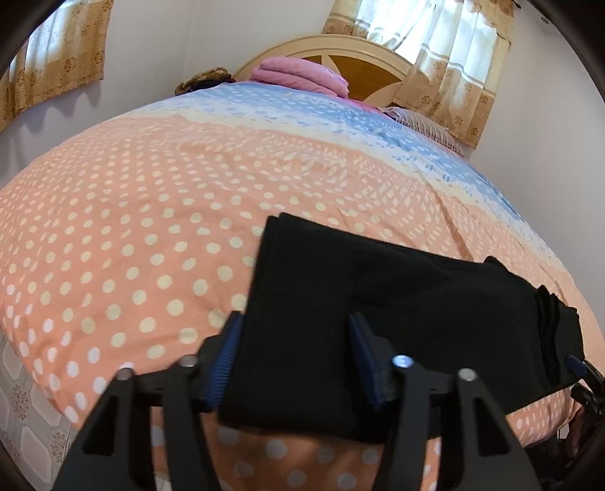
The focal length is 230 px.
### Give me the range from the camera to the surface at [162, 98]. Measure in m.
1.255 metres

### whether the surface at [297, 349] is farther from the viewer than the surface at [385, 68]
nope

### Depth check: which is nearer the camera, the surface at [420, 121] or the polka-dot bed cover at [114, 246]? (Use 'N/A' if it's out of view.)
the polka-dot bed cover at [114, 246]

### What's the range from the camera to the black pants at [378, 298], in m? (Use 'N/A' if it's out of view.)
0.129 metres

